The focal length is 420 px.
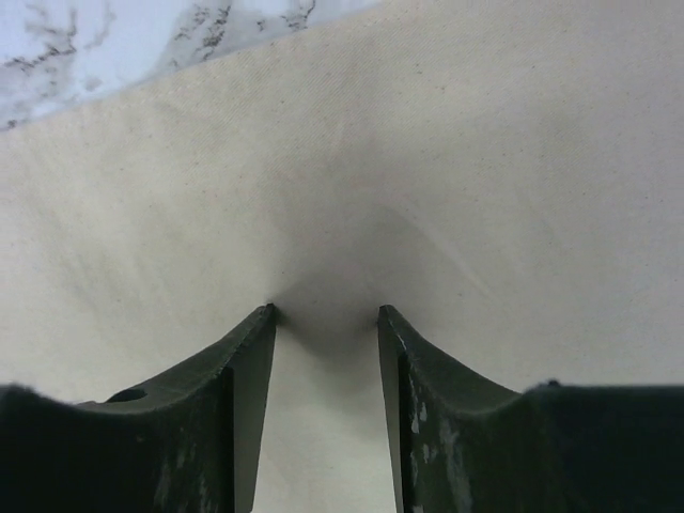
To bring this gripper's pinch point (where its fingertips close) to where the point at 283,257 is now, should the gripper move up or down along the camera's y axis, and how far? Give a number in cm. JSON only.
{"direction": "up", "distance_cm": 2.0}

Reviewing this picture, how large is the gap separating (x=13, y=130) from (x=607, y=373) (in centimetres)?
22.8

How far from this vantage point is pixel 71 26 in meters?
0.13

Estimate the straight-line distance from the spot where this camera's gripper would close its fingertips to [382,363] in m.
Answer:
0.03

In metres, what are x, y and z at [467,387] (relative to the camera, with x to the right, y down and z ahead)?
(0.022, 0.023, 0.075)

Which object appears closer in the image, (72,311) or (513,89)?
(513,89)

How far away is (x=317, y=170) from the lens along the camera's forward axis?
0.14m

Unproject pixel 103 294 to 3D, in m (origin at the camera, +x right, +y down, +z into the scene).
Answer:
(-0.088, 0.013, 0.152)

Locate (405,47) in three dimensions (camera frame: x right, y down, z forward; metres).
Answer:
(0.018, -0.065, 0.127)

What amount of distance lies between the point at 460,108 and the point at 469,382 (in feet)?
0.29

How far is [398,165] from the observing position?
5.40 inches

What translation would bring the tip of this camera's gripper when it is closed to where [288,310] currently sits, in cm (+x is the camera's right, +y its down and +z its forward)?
(-1.5, -0.1, 0.3)

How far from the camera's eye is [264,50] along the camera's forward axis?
5.05 inches

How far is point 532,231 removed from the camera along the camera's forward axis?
5.64 inches

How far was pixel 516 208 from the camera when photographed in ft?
0.46

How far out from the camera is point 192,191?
5.53 inches

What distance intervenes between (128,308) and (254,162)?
72 millimetres

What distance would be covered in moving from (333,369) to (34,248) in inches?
4.56

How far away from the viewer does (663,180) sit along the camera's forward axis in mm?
138

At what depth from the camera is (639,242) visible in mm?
144

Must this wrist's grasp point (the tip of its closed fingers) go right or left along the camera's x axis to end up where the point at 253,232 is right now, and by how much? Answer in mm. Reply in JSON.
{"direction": "left", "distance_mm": 26}

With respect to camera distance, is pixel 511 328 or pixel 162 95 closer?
pixel 162 95

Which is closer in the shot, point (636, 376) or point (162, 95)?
point (162, 95)

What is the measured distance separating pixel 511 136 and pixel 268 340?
99mm

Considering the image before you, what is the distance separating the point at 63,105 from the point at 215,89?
50mm
